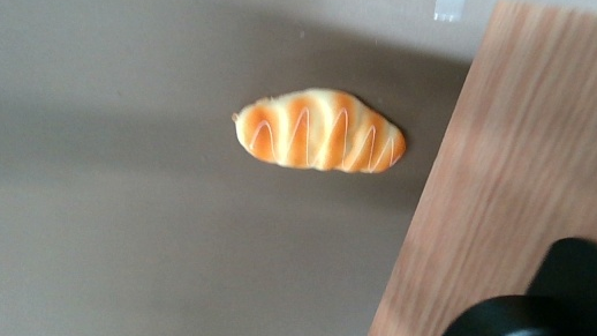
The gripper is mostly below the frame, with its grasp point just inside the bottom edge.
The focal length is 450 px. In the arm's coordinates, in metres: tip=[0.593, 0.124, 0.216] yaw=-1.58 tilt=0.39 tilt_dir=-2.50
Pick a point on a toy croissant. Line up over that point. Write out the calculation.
Toy croissant: pixel (324, 129)
Going straight down, the gripper lands at: (262, 143)
Gap right in the picture ~ 0.045 m
Gap up in the picture ~ 0.007 m
Picture right, in the arm's axes = (cos(yaw), sin(yaw)) = (cos(-1.58), sin(-1.58)) = (-0.009, -1.000)
Picture up, in the arm's axes = (-sin(yaw), cos(yaw)) = (1.000, -0.009)
Move = gap right * picture right + gap up * picture up = 0.045 * (-0.009, -1.000) + 0.007 * (1.000, -0.009) = (0.007, -0.045) m
New position = tip + move = (0.593, 0.124) + (0.007, -0.045) = (0.600, 0.079) m
Distance to move = sqrt(0.007**2 + (-0.045)**2) = 0.046 m
Lined up already (within 0.02 m)? 0.046 >= 0.02, so no
